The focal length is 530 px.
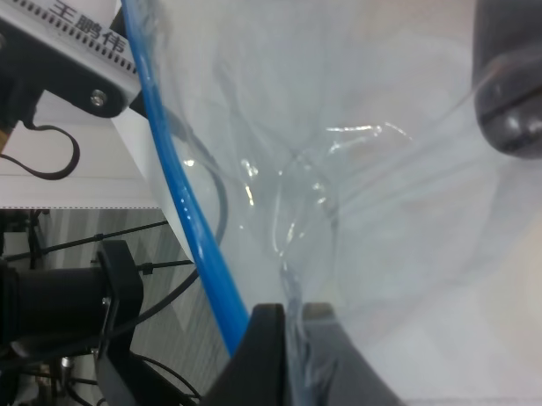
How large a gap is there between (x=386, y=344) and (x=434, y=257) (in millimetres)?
55

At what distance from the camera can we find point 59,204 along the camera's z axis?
1847mm

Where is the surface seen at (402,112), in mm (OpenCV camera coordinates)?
(73, -51, 298)

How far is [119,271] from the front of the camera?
23.69 inches

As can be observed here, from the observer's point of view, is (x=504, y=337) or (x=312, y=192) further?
(x=312, y=192)

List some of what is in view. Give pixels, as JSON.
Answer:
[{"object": "blue strip", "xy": [183, 213]}]

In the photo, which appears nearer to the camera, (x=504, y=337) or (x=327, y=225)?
(x=504, y=337)

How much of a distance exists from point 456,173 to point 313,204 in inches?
3.77

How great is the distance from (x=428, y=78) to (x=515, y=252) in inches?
4.12

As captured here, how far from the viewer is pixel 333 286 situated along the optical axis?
32.6 centimetres

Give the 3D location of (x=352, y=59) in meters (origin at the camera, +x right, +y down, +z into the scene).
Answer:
(0.049, -0.086, 0.322)

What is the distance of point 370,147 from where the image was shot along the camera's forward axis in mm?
308

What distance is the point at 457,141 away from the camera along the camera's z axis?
0.902ft

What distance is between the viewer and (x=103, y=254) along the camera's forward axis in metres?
0.626

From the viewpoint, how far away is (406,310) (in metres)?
0.284

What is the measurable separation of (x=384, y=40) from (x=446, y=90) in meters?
0.048

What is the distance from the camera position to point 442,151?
0.280 m

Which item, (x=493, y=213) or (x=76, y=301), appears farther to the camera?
(x=76, y=301)
